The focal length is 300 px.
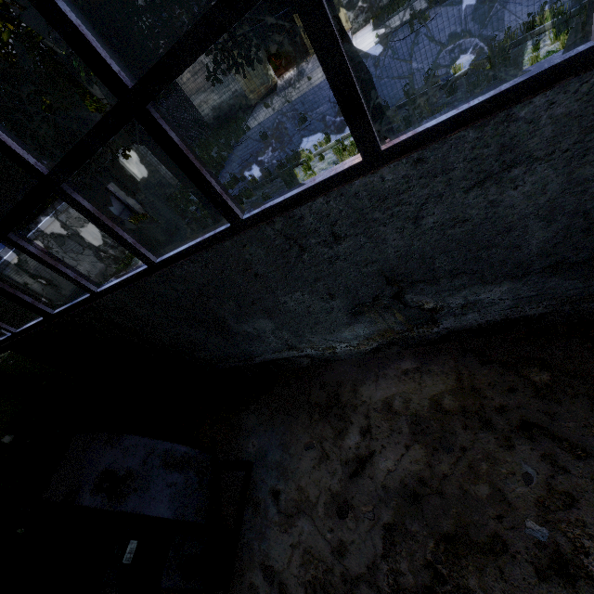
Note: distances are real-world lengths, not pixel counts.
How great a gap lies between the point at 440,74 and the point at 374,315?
9192mm

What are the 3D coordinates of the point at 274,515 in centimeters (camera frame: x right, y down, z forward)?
(-28, 272, 370)

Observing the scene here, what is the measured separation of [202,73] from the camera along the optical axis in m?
21.3

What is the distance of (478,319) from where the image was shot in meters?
3.39

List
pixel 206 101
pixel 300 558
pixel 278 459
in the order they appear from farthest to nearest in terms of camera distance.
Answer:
pixel 206 101 > pixel 278 459 > pixel 300 558

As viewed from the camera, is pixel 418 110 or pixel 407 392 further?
pixel 418 110

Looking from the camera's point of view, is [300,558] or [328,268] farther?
[300,558]

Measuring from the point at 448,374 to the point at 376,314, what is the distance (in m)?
1.15

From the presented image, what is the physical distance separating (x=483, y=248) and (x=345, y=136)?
8.45 meters

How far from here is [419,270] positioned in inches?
115

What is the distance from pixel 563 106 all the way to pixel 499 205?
2.23ft

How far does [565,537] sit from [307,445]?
256 cm

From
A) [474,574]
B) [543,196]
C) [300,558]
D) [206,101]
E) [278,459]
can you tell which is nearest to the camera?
[543,196]

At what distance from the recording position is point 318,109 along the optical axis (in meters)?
13.2

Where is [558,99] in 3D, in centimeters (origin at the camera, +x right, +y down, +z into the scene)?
(153, -116, 174)

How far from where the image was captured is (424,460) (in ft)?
10.5

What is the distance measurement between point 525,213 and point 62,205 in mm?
17270

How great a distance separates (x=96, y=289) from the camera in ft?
13.1

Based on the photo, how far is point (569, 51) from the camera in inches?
65.1

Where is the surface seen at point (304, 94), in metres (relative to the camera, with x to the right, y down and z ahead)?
(0.43, -11.13, 16.30)

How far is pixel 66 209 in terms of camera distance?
13.8 metres

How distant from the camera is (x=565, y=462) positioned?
263 cm

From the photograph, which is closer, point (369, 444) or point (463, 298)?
point (463, 298)
